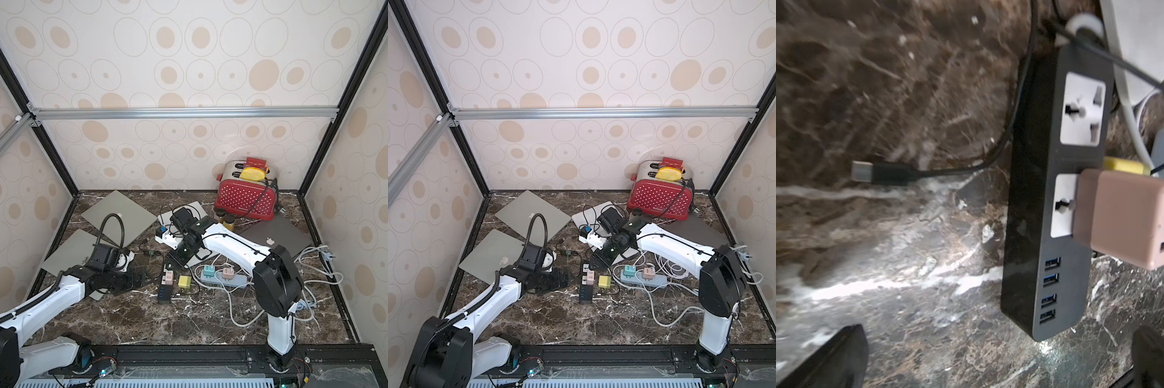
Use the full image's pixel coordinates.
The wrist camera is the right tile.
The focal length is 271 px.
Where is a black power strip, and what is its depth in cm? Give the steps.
Position in the image: (1057, 217)
Edge pixels: (1034, 339), (1071, 44)
Apparent size = sqrt((1071 - 1034)^2 + (339 - 44)^2) = 297 px
True size: about 15.2 cm
Depth = focal length * true size / apparent size = 271 * 15.2 / 297 = 13.9 cm
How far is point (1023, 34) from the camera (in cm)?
15.5
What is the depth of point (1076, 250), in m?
0.165
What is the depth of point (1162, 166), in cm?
22.6
